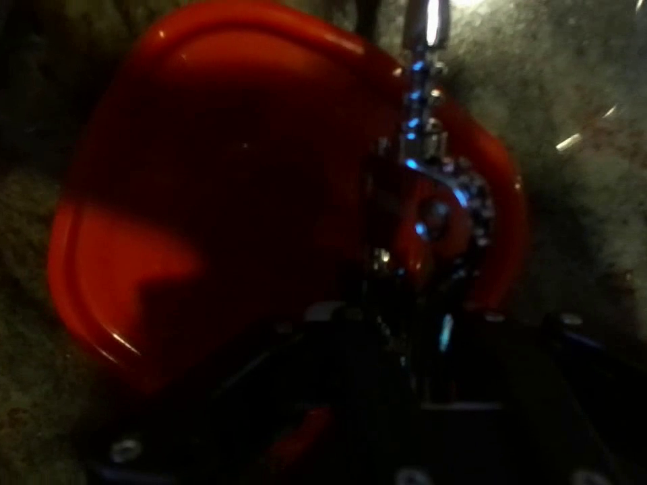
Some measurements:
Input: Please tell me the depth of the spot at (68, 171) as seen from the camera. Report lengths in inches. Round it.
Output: The depth is 7 inches.
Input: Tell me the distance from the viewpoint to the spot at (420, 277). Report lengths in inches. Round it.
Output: It's roughly 5 inches from the lens.
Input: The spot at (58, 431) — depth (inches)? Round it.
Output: Somewhere near 9 inches.
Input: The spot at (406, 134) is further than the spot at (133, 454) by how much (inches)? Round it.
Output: The gap is 2 inches.
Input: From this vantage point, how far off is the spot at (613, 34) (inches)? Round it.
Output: Maybe 6 inches.
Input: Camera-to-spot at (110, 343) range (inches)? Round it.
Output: 7 inches or so.
